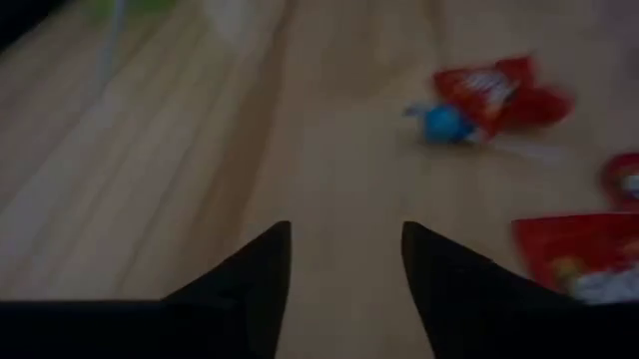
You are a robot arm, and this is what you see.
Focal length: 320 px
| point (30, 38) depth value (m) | 0.29 |
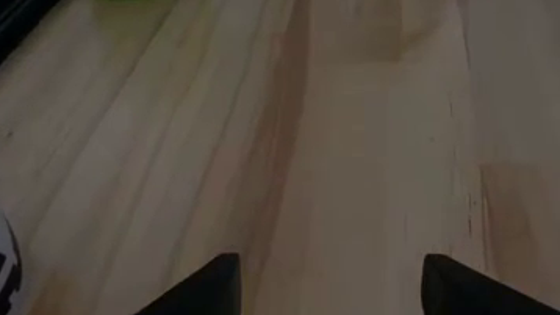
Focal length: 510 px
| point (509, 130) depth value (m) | 0.30 |
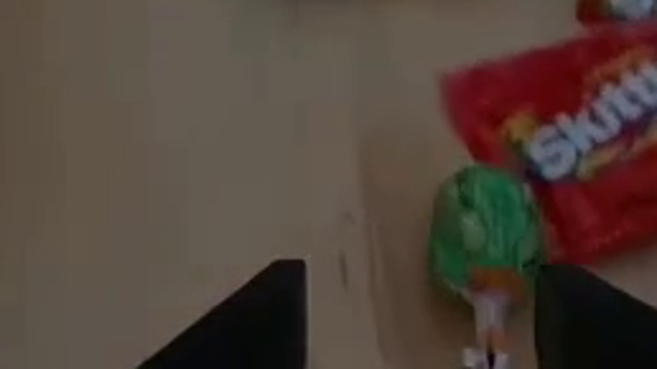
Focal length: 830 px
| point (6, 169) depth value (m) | 0.22 |
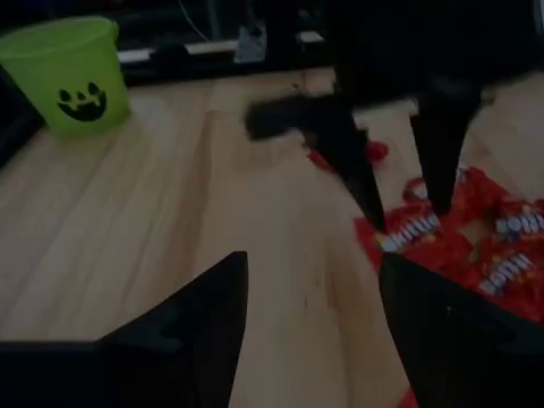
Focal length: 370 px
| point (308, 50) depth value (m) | 0.58 |
